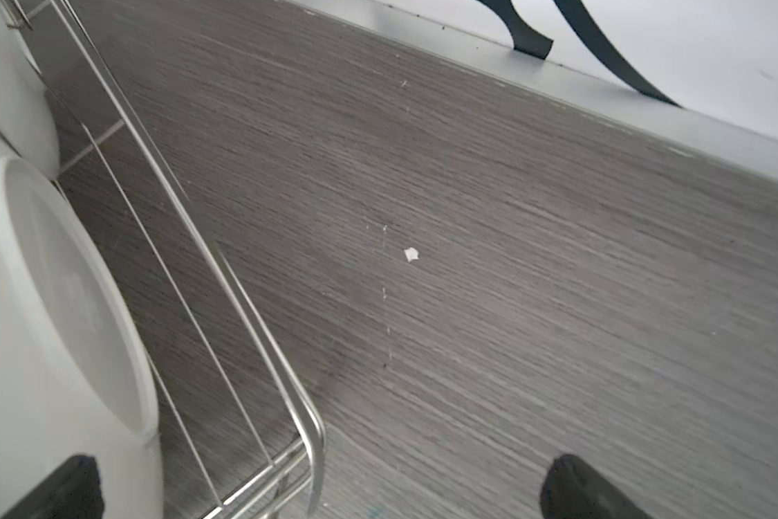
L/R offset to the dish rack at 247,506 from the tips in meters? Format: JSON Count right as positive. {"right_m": -0.039}
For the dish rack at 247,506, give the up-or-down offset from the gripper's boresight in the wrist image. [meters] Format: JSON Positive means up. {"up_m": -0.145}
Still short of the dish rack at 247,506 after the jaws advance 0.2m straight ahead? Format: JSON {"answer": false}
